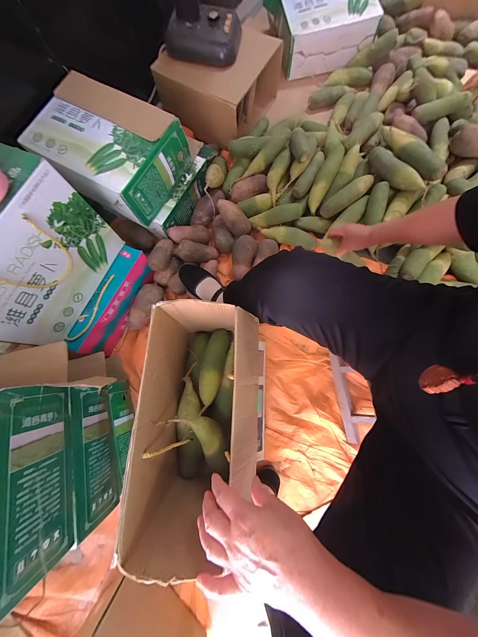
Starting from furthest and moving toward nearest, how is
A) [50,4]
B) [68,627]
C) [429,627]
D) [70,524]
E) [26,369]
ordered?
[50,4] → [68,627] → [26,369] → [70,524] → [429,627]

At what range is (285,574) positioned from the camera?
7.49 inches

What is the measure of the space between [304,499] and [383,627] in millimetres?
527

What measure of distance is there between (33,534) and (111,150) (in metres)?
0.781

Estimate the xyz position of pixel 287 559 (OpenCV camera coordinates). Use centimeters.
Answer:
(4.4, 21.9, 19.4)

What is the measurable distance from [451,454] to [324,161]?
2.800ft

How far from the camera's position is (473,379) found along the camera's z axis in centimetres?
21.0

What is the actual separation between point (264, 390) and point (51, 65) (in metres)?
1.111

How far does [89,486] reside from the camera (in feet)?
1.360

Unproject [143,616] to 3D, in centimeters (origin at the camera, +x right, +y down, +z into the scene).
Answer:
(-20.1, 62.8, 45.1)

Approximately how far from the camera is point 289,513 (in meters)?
0.232

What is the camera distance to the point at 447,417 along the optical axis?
274mm

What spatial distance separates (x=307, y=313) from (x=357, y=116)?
1.038 m

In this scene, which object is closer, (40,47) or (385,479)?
(385,479)

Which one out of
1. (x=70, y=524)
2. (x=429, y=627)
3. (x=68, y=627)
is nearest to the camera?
(x=429, y=627)

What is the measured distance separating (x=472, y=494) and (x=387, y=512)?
0.111 m

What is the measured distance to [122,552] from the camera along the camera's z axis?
0.271 m

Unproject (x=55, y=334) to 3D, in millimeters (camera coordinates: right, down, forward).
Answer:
(-475, 42, 554)

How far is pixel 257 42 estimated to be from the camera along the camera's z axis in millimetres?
745

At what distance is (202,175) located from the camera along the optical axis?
74.9 cm

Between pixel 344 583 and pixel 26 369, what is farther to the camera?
pixel 26 369

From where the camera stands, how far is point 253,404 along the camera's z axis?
367 mm

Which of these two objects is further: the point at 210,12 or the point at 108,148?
the point at 210,12
